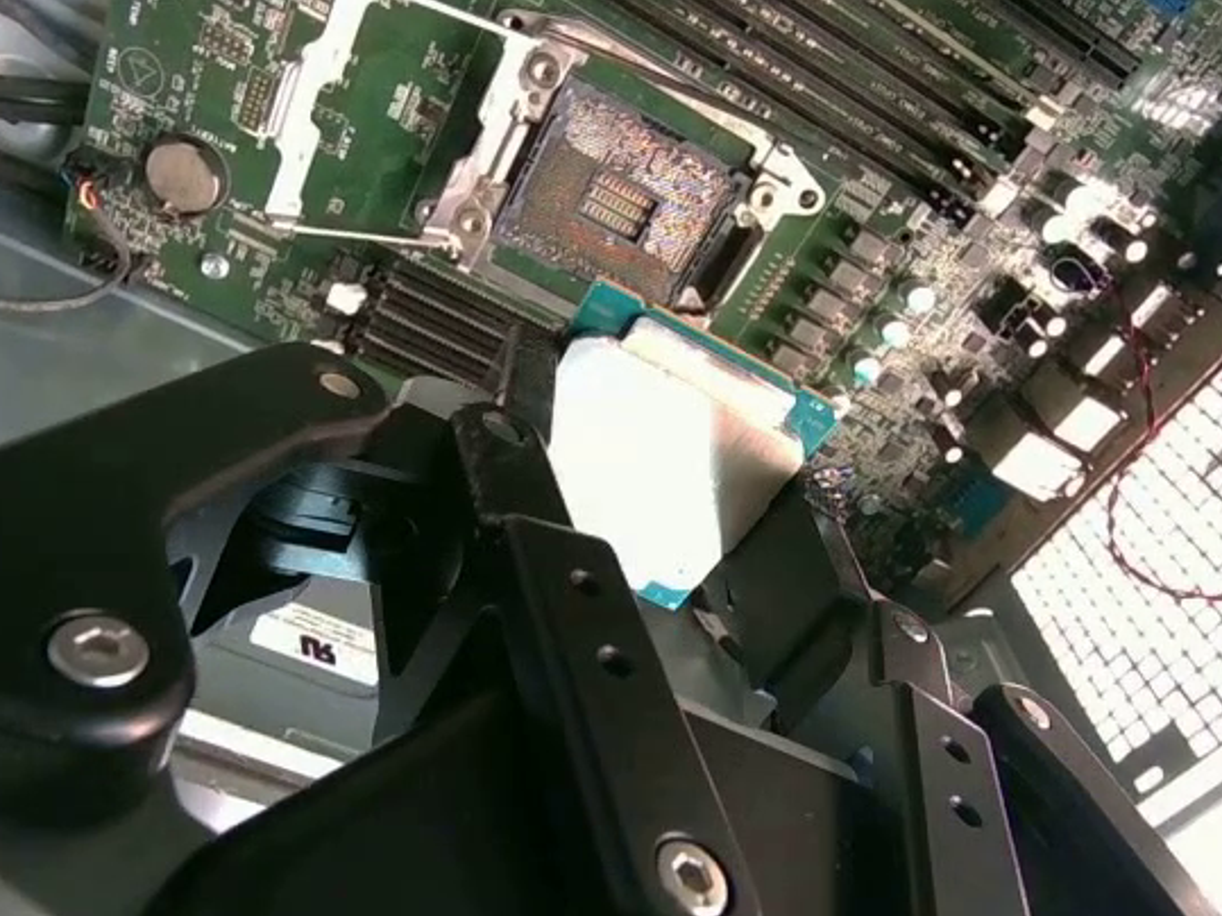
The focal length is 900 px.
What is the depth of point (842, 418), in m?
0.300
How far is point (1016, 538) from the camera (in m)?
0.291
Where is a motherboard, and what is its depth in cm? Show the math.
Position in the image: (889, 171)
Edge pixels: (143, 270), (1157, 270)
Apparent size = 1157 - 143 = 1014 px
Physical size ≈ 30.4 cm
Distance from the camera = focal length · physical size / apparent size = 900 · 30.4 / 1014 = 27.0 cm
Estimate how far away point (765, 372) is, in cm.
13.9
